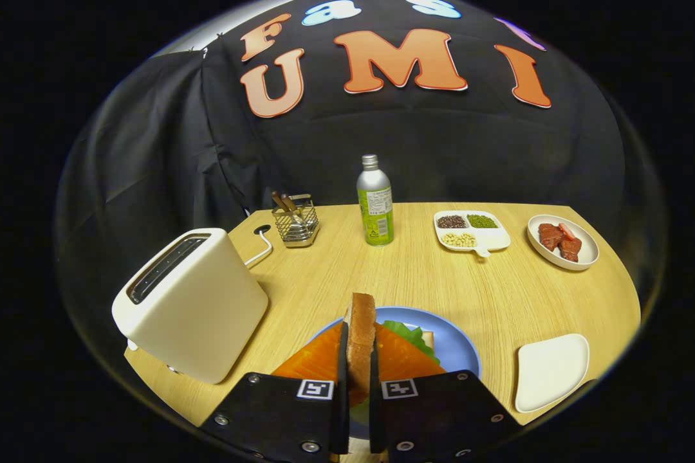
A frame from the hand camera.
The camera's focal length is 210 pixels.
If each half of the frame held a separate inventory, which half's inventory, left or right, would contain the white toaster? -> left
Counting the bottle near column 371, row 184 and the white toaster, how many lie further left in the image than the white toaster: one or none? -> none
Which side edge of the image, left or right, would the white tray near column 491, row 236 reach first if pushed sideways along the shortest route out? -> right
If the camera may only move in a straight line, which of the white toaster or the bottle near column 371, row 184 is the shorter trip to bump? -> the white toaster
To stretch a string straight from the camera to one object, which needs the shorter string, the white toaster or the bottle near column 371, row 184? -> the white toaster
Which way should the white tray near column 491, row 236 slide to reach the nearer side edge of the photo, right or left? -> right
